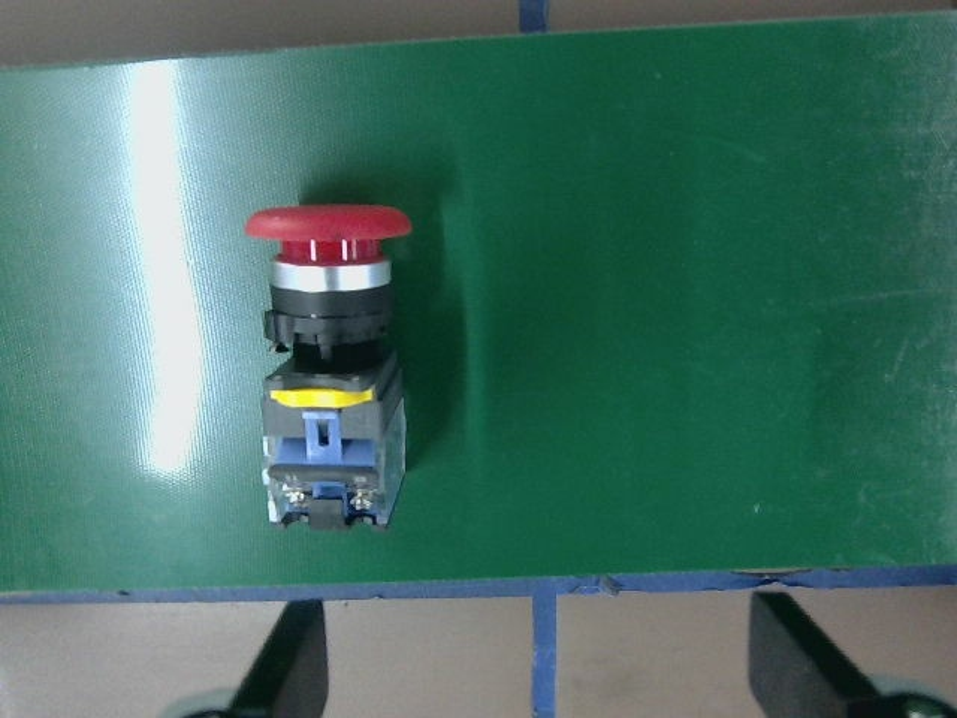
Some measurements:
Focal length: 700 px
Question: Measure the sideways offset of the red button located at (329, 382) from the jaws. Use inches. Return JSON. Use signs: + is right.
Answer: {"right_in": -1.8}

